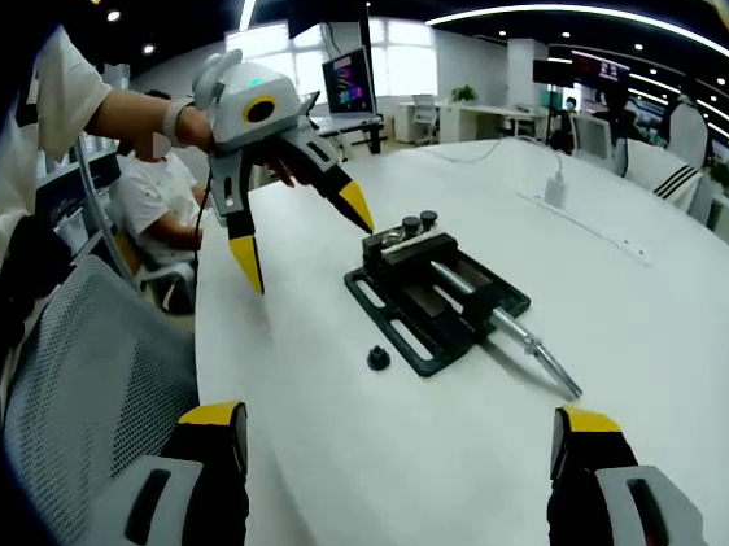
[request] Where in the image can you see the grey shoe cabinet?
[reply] I don't see a grey shoe cabinet.
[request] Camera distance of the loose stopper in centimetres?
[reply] about 20.6 cm
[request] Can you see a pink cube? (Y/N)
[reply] N
